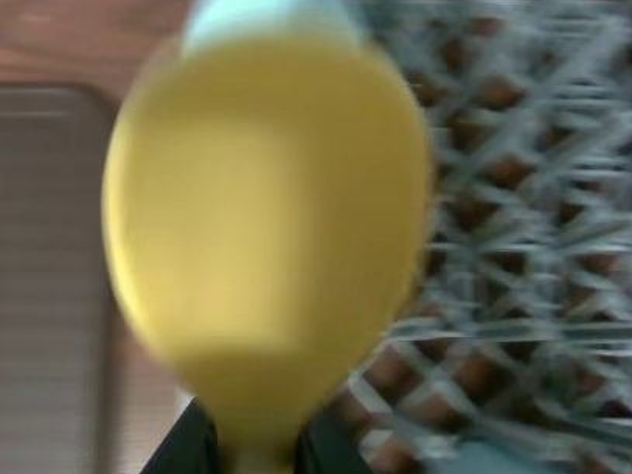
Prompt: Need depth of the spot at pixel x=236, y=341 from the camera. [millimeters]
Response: 82 mm

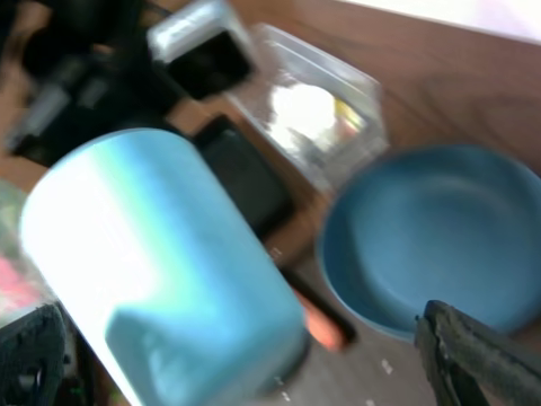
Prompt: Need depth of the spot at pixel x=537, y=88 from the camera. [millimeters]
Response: 432 mm

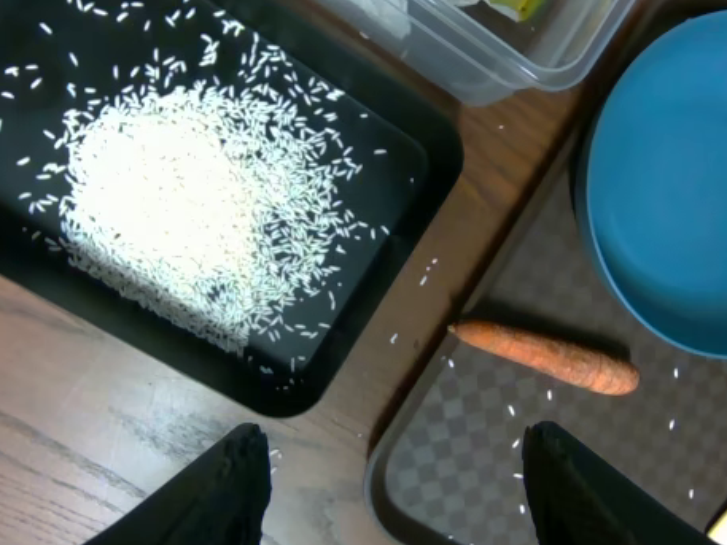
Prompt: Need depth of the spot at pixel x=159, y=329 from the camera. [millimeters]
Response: 297 mm

